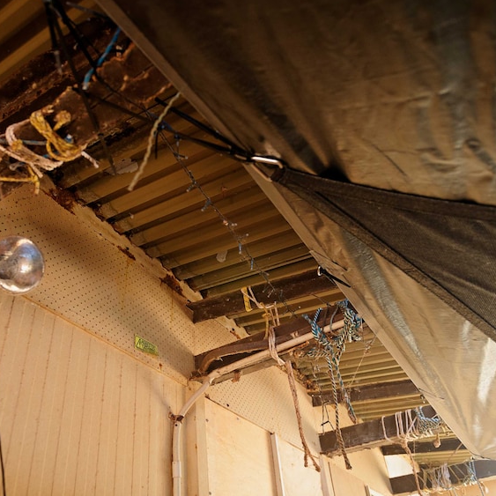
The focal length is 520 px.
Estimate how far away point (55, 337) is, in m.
1.424
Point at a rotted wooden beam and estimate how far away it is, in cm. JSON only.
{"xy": [79, 127], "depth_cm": 95.2}
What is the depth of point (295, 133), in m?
0.798
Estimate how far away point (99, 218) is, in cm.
182.7
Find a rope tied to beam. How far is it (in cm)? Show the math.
Position in the image: (287, 366)
Opposite edges: (252, 288), (317, 470)
Size in pixels = √((317 - 252)² + (470 - 288)²) = 193 px
Physical size ≈ 72.4 cm
Depth = focal length × physical size / size in pixels = 520 × 72.4 / 193 = 195.1 cm
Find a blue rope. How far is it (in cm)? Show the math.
Position in the image: (100, 60)
Opposite edges: (82, 89), (120, 28)
Size in pixels = √((120 - 82)² + (89 - 28)²) = 72 px
Physical size ≈ 12.2 cm
Depth = focal length × physical size / size in pixels = 520 × 12.2 / 72 = 88.1 cm
